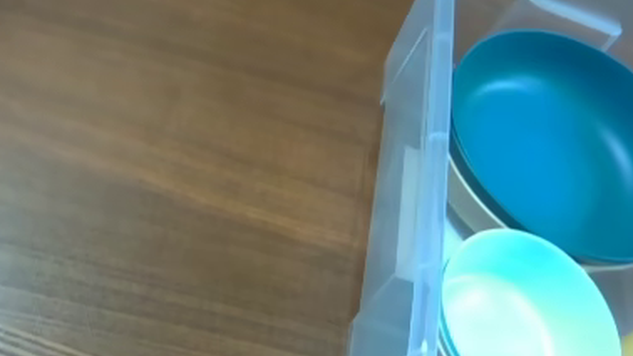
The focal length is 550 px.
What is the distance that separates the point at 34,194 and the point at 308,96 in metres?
0.236

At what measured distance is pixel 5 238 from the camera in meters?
0.327

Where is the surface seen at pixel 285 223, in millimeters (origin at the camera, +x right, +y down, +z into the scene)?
(-24, 34, 401)

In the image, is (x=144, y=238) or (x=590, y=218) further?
(x=590, y=218)

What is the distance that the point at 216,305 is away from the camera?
0.352m

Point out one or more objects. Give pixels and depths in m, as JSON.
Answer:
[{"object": "teal bowl", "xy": [573, 146], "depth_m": 0.493}]

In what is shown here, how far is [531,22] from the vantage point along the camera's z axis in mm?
492

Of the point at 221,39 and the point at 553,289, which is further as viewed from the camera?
the point at 221,39

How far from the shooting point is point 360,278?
39.8cm

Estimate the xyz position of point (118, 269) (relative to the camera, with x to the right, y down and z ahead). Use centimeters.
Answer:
(-13.0, 6.0, 34.1)

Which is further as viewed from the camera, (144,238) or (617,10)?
(617,10)

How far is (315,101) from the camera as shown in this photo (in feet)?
1.555

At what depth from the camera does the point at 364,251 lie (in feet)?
1.349

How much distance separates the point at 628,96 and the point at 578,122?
0.041 m

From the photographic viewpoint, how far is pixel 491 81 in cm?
48.0

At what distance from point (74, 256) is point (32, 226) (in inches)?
1.38

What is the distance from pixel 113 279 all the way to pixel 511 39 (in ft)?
1.191

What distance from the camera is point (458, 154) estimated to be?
39.7 centimetres
